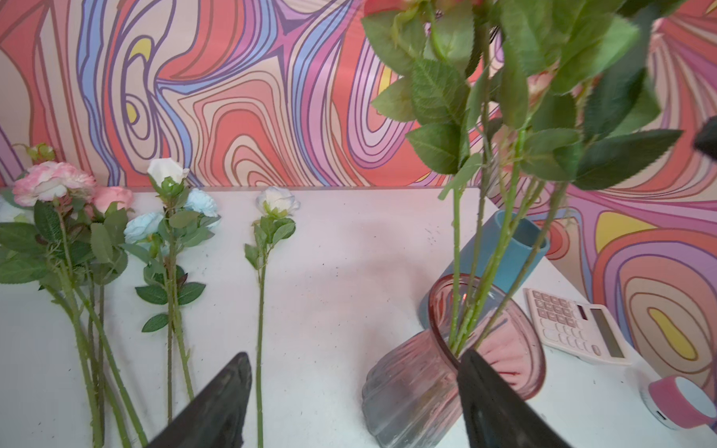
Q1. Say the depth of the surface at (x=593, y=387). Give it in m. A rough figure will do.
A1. 0.47 metres

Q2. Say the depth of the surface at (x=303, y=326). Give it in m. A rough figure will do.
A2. 0.40 metres

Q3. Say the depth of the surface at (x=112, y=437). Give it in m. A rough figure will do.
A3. 0.27 metres

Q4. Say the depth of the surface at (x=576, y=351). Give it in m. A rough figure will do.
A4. 0.49 metres

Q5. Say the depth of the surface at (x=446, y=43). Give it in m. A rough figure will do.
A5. 0.19 metres

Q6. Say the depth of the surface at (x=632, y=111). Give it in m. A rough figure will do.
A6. 0.17 metres

